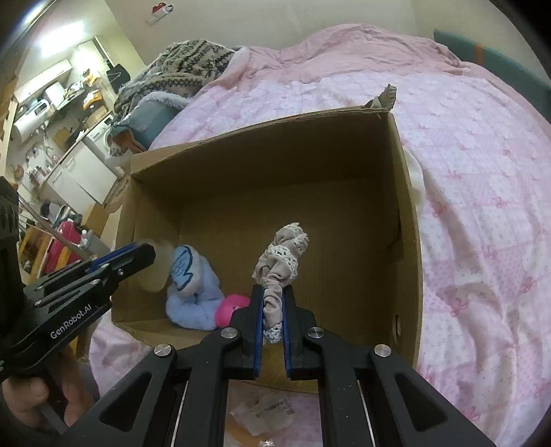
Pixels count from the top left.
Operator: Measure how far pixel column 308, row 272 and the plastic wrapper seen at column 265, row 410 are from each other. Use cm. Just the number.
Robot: 14.9
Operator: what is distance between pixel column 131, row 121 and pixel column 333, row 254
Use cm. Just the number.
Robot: 57.4
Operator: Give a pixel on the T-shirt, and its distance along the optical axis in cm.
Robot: T-shirt not visible
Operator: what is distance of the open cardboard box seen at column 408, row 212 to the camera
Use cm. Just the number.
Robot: 10.8
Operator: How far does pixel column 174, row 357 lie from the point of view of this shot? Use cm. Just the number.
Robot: 6.1
